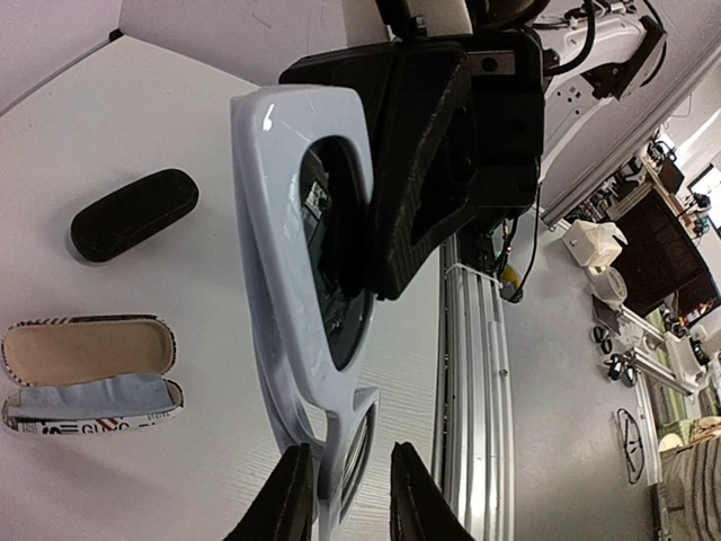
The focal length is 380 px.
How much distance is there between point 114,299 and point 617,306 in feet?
3.151

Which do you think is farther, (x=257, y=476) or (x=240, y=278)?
(x=240, y=278)

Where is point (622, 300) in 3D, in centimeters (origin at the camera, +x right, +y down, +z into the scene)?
(63.4, 8.5, 73.8)

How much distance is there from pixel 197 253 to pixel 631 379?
848mm

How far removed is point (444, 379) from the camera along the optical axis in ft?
1.511

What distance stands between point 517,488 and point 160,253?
1.681 ft

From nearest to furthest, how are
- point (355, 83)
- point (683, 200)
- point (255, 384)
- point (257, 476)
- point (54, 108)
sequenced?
point (355, 83) < point (257, 476) < point (255, 384) < point (54, 108) < point (683, 200)

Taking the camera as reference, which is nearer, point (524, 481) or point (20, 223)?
point (20, 223)

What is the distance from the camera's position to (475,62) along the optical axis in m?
0.124

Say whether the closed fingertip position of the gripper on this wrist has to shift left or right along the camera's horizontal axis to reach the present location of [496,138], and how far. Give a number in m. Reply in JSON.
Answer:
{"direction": "right", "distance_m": 0.057}

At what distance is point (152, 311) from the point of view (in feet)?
1.140

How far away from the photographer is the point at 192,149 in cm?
49.4

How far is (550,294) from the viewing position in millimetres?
677

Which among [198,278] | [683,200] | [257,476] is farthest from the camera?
[683,200]

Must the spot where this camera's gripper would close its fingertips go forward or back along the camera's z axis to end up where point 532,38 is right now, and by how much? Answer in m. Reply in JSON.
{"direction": "forward", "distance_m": 0.022}

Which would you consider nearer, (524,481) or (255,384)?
(255,384)

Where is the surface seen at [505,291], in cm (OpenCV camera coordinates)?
(25.9, 4.6, 60.5)

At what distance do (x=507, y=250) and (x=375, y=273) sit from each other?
0.626 meters

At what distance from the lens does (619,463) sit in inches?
19.74

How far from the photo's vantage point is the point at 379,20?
127mm

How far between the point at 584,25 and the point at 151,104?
0.576 m

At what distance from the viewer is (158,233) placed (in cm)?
39.8

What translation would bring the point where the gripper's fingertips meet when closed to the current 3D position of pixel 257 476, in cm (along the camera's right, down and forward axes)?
(-8.3, 13.9, 21.1)

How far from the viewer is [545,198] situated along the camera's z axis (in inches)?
31.93

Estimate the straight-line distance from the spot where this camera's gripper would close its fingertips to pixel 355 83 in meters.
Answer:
0.113

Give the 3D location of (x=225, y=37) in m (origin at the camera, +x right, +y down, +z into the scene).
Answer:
(-0.237, -0.432, 0.622)

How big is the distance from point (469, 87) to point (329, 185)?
0.211 ft
